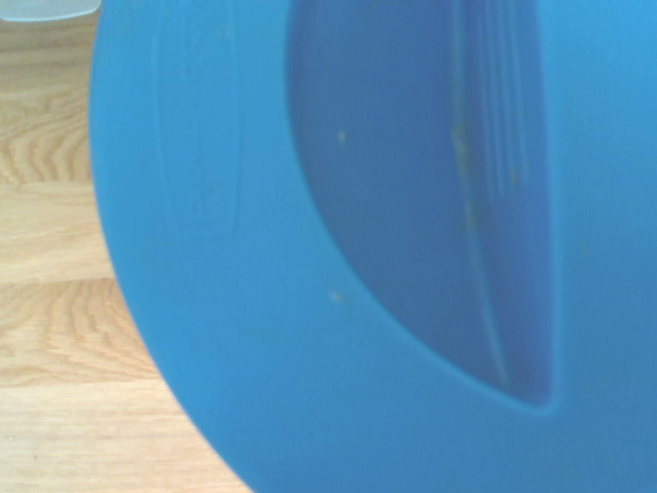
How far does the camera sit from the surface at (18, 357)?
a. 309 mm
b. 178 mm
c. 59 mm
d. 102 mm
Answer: a
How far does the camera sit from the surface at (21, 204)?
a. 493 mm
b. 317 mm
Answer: b
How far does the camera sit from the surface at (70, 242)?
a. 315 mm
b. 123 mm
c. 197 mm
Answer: a
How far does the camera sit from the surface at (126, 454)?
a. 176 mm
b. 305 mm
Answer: b
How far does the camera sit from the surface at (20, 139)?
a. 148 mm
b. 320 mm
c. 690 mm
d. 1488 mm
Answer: b
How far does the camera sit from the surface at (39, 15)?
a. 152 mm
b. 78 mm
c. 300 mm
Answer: c
